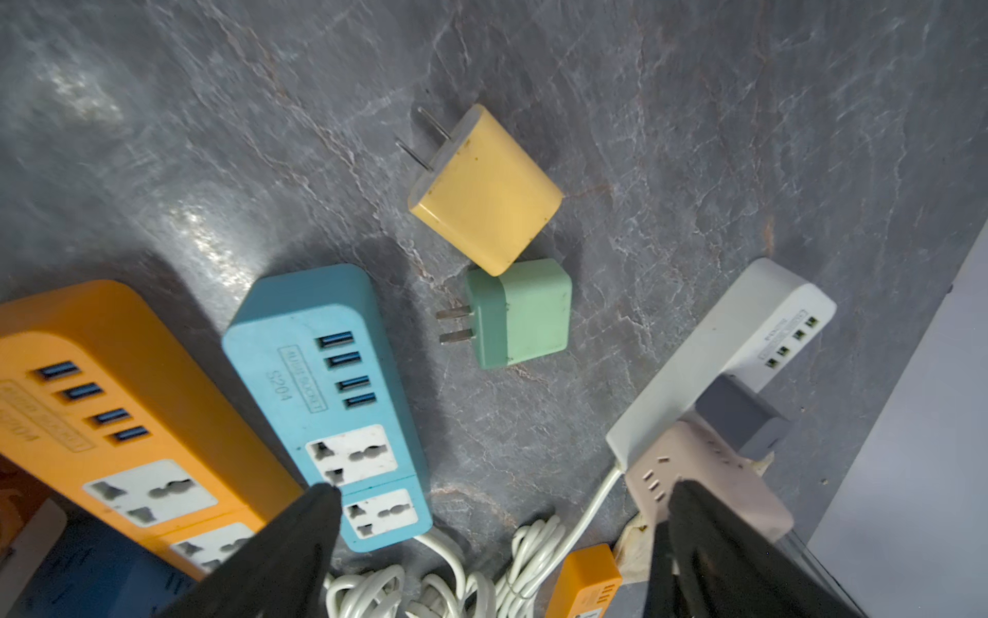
What's the distance from my viewpoint to the yellow plug @ column 481, row 196? About 0.123 metres.
Horizontally speaking, is the white power strip @ column 773, row 310 right of the tool tip? Answer yes or no. Yes.
In gripper terms, how much left/right and up/down until the tool tip points at the green adapter? Right 0.009 metres / up 0.016 metres.
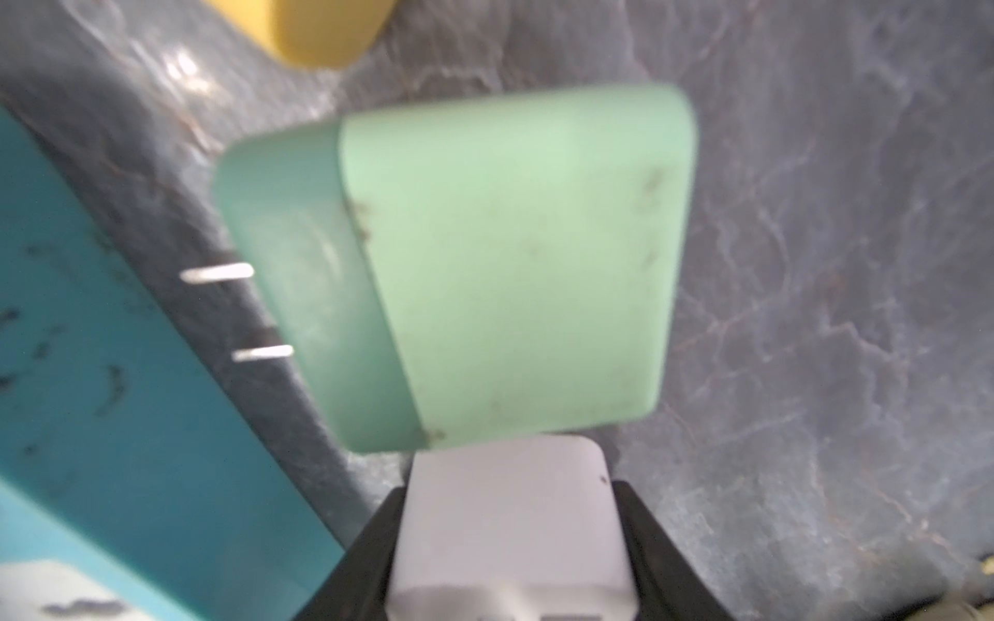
What's the distance from my viewpoint to the green adapter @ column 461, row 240? About 0.034 metres.
In gripper terms, how much left/right and up/down until the tool tip points at the green adapter? Left 0.004 metres / up 0.078 metres.
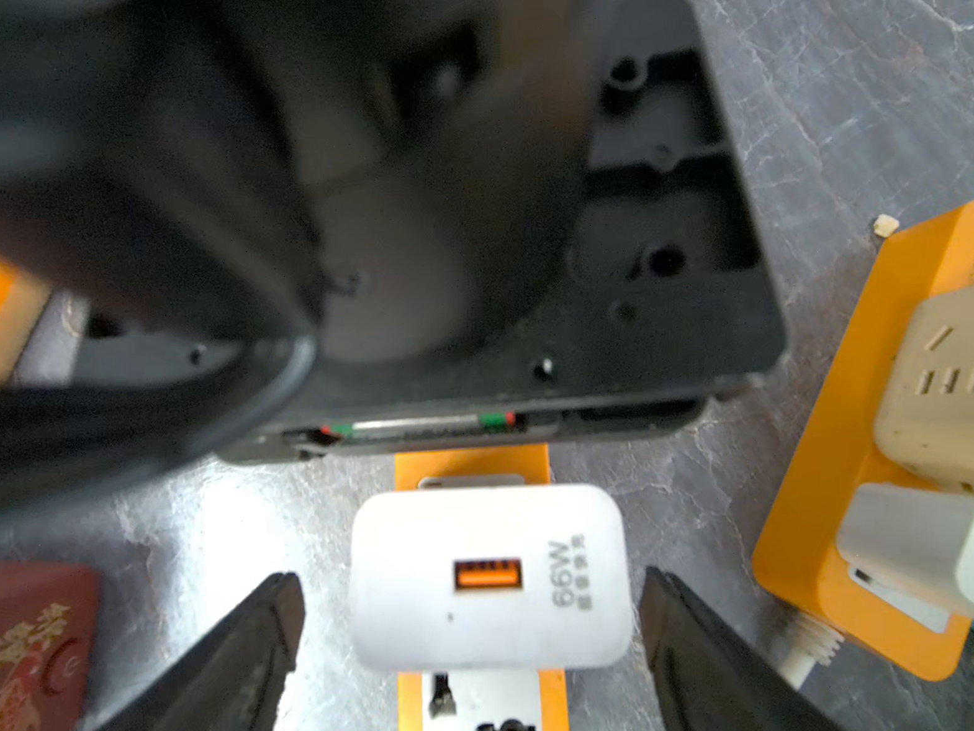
What's the distance from my viewpoint to the white plug @ column 958, row 549? About 0.099 metres.
In gripper terms, how much left/right and up/down until the tool tip points at the white plug @ column 958, row 549? Right 0.117 metres / up 0.007 metres.
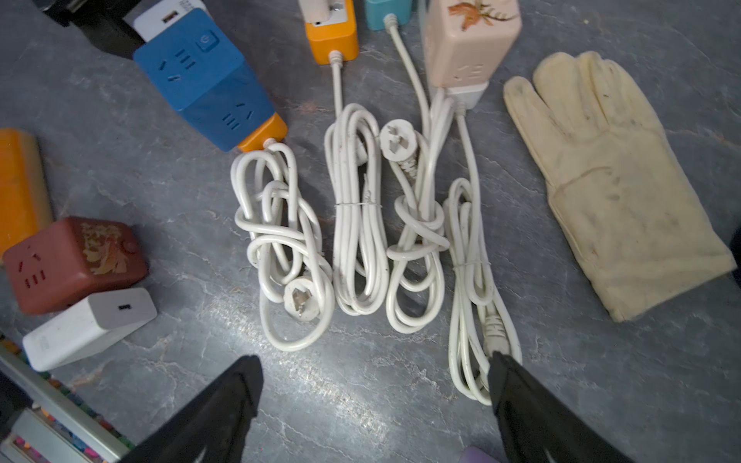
What's the distance from my viewpoint to the white charger @ column 109, row 314? About 0.210 metres.
